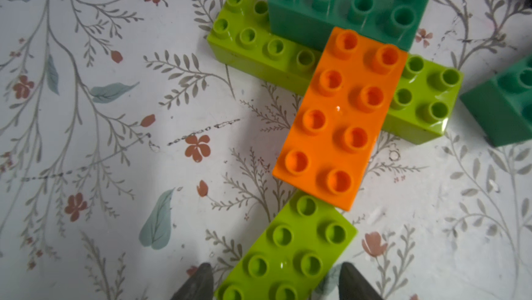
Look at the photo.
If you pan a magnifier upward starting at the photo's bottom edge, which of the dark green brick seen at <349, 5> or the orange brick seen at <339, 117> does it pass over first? The orange brick
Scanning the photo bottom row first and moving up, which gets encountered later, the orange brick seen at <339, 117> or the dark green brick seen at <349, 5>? The dark green brick
